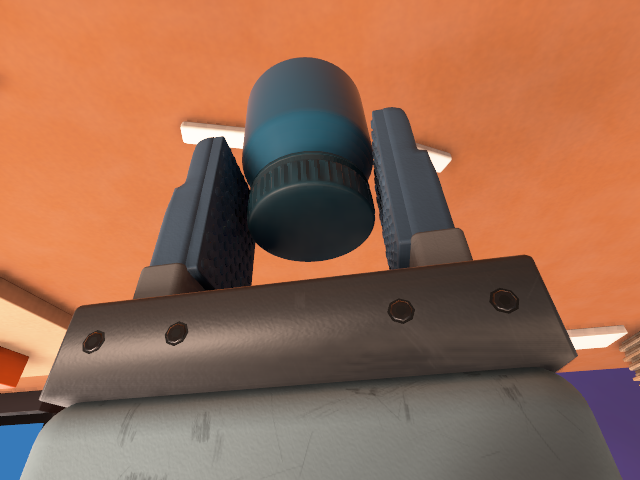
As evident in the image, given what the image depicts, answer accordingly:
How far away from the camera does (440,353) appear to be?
0.058m

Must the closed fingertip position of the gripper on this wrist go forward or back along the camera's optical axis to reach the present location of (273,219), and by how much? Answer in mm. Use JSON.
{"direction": "back", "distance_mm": 22}

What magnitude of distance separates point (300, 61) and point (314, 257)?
0.234 feet

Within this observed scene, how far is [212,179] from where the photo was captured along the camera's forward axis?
10.4 cm

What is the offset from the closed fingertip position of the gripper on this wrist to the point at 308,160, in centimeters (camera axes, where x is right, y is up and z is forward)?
(0.1, -0.4, -2.8)

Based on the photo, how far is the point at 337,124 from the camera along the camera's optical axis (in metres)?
0.110

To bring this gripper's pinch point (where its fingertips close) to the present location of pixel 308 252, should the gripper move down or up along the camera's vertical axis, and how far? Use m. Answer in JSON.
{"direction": "down", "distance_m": 0.032}

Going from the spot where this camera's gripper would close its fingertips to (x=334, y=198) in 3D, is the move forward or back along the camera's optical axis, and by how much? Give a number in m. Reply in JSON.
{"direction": "back", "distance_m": 0.028}

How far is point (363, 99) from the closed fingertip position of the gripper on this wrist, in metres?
0.179

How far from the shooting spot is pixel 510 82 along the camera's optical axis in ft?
0.894

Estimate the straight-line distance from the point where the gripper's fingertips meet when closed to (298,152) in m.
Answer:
0.026

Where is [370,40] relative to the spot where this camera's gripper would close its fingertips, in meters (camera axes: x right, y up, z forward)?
(0.040, 0.112, 0.115)

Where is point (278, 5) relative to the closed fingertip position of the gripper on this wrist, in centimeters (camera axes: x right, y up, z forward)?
(-2.2, 12.3, 9.5)

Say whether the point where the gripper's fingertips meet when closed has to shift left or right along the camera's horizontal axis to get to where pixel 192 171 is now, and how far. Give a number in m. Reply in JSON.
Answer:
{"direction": "left", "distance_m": 0.034}

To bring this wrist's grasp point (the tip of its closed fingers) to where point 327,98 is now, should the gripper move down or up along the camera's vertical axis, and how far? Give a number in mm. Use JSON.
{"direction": "up", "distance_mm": 19}

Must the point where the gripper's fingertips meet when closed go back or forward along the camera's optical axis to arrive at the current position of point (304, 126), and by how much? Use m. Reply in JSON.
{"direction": "back", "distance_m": 0.020}

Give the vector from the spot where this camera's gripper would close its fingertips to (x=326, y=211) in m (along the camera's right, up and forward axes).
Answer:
(0.007, -0.019, -0.023)

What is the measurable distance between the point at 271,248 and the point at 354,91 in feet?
0.219

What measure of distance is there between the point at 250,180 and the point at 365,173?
40 mm

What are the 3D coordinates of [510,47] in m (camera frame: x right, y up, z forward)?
(0.137, 0.138, 0.250)
